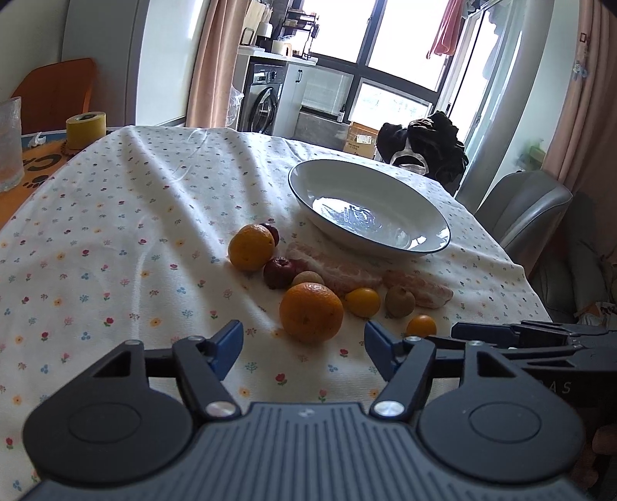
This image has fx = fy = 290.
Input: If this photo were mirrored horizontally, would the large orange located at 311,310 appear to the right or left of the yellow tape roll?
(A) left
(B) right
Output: (A)
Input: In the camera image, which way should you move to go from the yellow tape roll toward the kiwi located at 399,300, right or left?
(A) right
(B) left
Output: (A)
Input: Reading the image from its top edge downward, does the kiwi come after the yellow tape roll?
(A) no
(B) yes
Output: (B)
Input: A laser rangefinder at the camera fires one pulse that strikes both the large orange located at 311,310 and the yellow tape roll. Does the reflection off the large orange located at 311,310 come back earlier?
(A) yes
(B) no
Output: (A)
